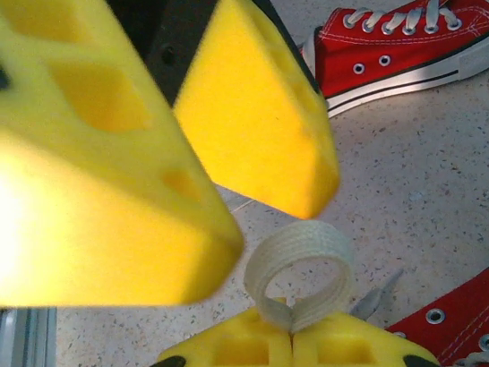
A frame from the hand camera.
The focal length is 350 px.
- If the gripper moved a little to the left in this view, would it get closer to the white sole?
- no
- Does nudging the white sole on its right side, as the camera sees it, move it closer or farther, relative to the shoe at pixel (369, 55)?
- closer
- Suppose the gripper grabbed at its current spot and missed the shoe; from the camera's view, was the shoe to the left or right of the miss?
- right
